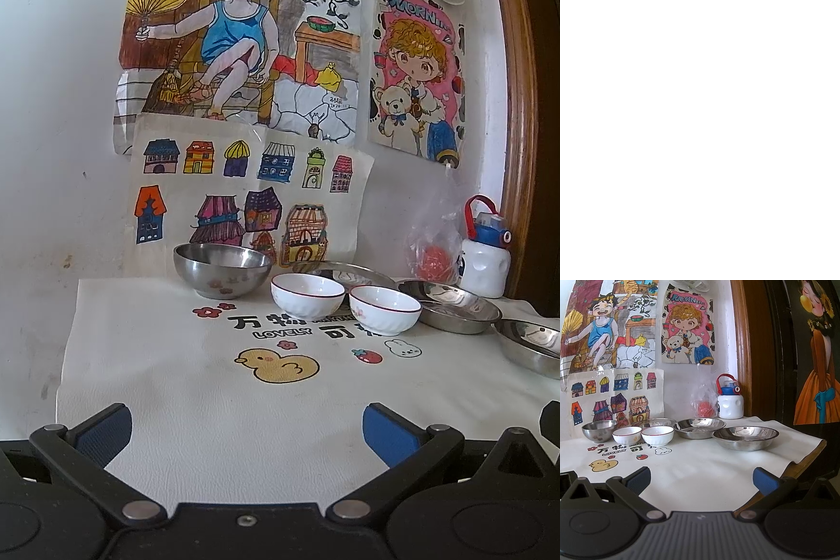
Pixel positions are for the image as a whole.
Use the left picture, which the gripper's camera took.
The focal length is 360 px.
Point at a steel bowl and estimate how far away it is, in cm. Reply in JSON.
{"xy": [222, 269], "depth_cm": 41.3}
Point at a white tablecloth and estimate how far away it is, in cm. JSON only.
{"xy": [195, 422], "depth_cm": 23.3}
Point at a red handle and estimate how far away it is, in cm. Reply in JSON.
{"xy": [470, 218], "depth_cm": 56.2}
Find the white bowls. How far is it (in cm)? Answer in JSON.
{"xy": [384, 315], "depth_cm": 36.3}
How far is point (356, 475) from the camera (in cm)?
19.6
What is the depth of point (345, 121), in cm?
49.9
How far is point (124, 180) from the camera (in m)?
0.440
